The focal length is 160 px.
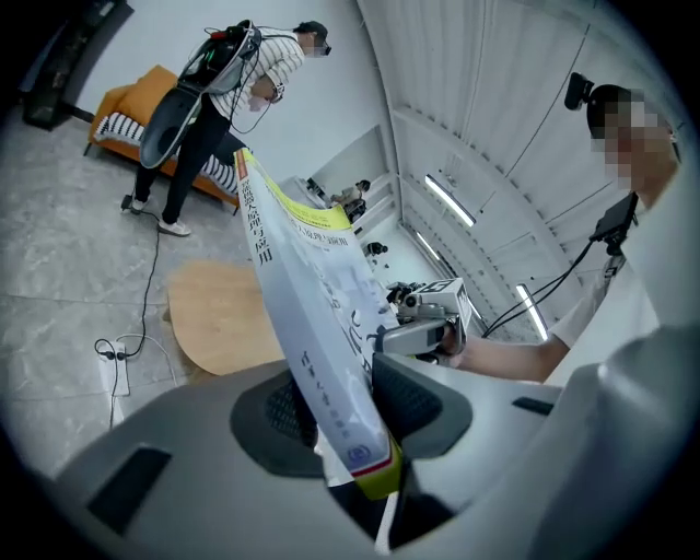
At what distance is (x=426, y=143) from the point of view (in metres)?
2.26

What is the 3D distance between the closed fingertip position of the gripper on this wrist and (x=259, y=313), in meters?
0.71

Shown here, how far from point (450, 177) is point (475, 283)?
3.89 metres

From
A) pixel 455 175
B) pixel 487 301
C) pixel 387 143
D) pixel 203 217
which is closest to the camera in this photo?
pixel 203 217

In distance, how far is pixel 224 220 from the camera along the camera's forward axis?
1480mm

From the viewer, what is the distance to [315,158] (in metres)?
2.28

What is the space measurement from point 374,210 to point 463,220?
2.69 m

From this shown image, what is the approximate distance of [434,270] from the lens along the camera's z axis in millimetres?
4949

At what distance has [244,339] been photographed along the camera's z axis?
527 mm

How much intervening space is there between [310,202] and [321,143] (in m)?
0.94

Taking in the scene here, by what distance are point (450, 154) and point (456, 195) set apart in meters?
0.85

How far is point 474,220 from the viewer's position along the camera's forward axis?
2.20m

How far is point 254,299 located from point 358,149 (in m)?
3.28

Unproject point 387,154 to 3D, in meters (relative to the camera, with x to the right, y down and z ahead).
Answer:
(0.826, -2.673, 3.085)

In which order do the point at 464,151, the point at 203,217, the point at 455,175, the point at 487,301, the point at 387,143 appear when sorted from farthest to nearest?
the point at 487,301 > the point at 387,143 > the point at 455,175 > the point at 464,151 > the point at 203,217

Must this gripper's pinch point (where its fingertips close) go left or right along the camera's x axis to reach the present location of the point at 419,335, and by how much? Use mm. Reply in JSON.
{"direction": "right", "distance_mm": 63}

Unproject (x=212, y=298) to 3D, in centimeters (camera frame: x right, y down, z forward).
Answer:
(-50.9, 7.9, 50.9)

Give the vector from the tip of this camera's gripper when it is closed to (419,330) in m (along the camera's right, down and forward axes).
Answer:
(0.063, 0.002, 0.047)

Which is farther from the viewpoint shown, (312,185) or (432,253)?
(432,253)

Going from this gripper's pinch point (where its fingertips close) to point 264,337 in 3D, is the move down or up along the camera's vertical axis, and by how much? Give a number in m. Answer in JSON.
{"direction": "down", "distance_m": 0.196}

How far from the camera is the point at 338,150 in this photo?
238.0 cm

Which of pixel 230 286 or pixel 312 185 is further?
pixel 312 185

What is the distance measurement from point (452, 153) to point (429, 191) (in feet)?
5.05

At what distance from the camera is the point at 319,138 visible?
2007mm

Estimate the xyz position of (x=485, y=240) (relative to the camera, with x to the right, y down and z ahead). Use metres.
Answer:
(2.705, -0.739, 2.732)

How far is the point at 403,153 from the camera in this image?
2.98 meters
